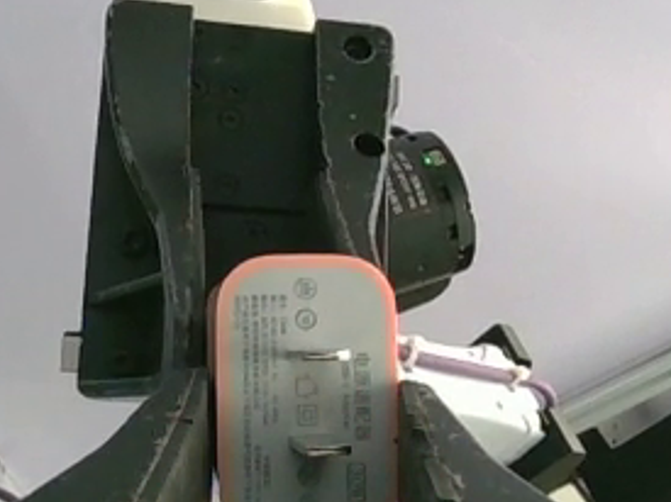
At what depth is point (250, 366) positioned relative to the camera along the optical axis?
5.44 inches

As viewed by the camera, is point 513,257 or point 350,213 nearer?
point 350,213

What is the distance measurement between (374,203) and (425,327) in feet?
2.234

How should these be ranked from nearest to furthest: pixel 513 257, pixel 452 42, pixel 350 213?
1. pixel 350 213
2. pixel 452 42
3. pixel 513 257

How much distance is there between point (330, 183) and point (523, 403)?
13.04 inches

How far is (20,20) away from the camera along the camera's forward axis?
2.372ft

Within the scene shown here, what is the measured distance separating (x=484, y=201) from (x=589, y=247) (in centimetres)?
12.0

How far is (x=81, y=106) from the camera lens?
0.755m

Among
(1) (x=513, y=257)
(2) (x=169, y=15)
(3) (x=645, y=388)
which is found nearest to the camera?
(2) (x=169, y=15)

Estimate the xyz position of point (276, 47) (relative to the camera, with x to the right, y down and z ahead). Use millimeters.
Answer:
(-16, -54, 257)

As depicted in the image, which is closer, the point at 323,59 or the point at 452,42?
the point at 323,59

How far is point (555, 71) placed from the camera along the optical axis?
81.4cm

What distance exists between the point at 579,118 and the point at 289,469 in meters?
0.746

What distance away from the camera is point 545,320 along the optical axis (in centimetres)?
91.0

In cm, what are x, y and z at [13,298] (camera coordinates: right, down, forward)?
(-27.3, 4.1, 80.1)

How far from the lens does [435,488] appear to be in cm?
10.4

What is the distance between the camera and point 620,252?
35.30 inches

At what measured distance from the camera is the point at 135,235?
23.0 cm

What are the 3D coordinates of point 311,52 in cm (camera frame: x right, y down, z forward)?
(-0.7, -5.3, 25.9)

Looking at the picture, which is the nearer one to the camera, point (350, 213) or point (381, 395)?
point (381, 395)

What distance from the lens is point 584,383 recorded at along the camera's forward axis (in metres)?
0.949

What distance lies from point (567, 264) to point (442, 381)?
0.447 m

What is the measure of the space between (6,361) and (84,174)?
185 mm
